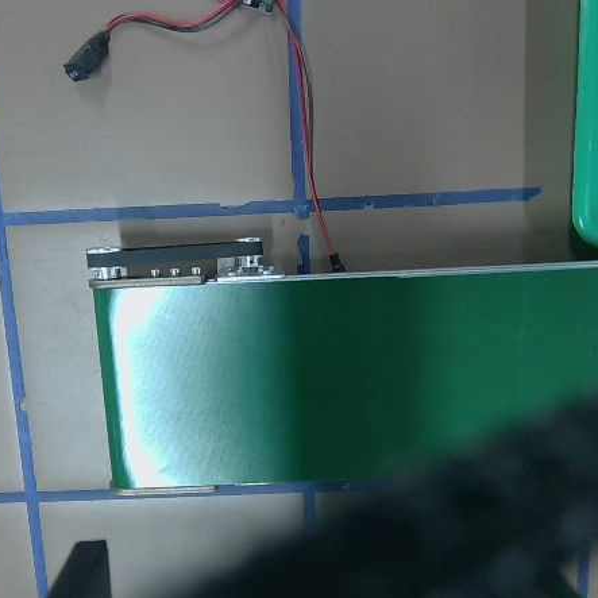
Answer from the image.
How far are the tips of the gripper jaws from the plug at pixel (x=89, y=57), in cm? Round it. 40
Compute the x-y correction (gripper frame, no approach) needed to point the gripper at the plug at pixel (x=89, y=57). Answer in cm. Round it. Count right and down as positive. -13, -22
